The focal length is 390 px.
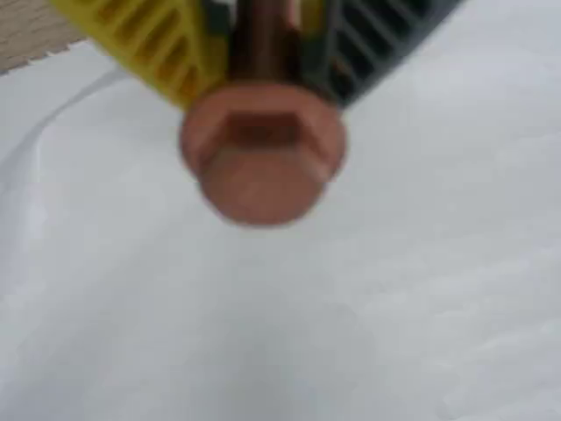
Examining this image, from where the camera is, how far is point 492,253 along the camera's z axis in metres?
0.265

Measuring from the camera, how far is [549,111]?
0.919 feet

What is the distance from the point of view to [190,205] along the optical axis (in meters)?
0.319

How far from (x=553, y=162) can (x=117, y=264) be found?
32.9cm

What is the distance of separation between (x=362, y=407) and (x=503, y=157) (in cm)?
19.6

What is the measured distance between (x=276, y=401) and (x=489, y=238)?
182mm

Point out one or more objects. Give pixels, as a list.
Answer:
- copper bolt (261, 161)

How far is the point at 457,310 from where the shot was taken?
260 millimetres

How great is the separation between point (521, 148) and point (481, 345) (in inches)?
5.42

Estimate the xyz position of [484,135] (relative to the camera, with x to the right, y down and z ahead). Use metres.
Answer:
(0.147, -0.053, 0.286)

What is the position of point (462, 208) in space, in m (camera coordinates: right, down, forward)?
(0.127, -0.001, 0.277)

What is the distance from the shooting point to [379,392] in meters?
0.258

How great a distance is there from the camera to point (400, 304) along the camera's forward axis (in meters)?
0.269

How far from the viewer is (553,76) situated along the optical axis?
0.286 m

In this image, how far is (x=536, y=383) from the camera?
23.8 centimetres
